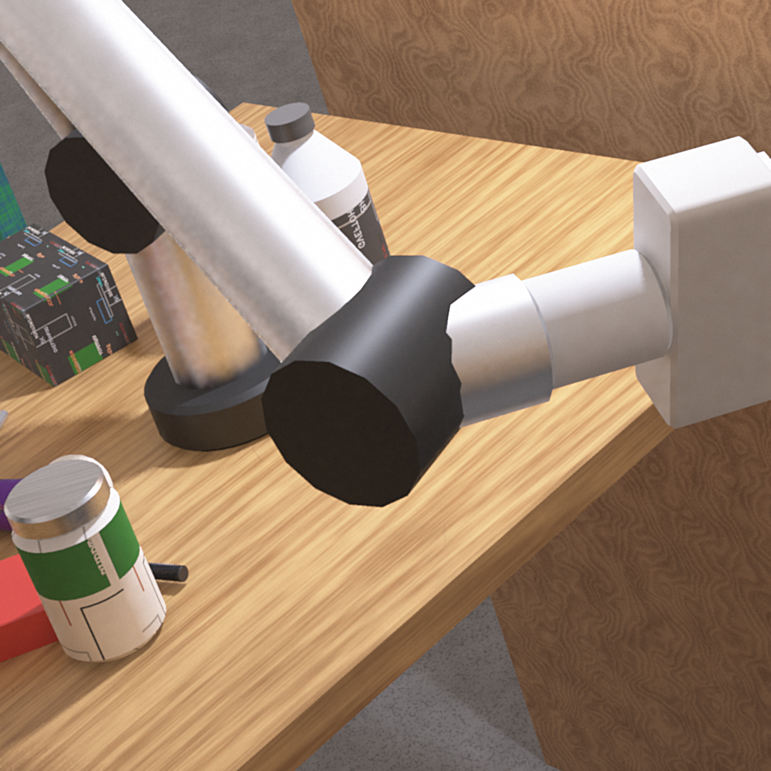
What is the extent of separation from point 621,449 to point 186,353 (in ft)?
0.93

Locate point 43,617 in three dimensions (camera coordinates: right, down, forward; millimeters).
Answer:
(-194, 132, 1232)

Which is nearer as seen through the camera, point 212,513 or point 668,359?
point 668,359

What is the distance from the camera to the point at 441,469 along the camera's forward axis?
50.33 inches

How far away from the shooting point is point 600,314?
3.270 ft

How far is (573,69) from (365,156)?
0.573ft

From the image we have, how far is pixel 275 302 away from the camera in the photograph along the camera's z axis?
101.2cm

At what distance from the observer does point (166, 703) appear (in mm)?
1162

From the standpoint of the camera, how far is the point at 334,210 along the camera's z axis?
138.1 cm

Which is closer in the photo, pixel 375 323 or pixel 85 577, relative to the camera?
pixel 375 323

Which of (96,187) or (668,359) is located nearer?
(668,359)

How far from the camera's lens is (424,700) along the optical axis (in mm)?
2479

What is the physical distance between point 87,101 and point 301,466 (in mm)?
243

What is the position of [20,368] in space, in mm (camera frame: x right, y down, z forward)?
(-261, -12, 1550)

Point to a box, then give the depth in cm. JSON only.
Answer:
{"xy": [58, 306], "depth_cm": 149.2}

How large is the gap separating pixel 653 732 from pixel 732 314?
118.5 cm

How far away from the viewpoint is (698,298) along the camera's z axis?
100.4 centimetres

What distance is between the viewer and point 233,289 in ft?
3.40
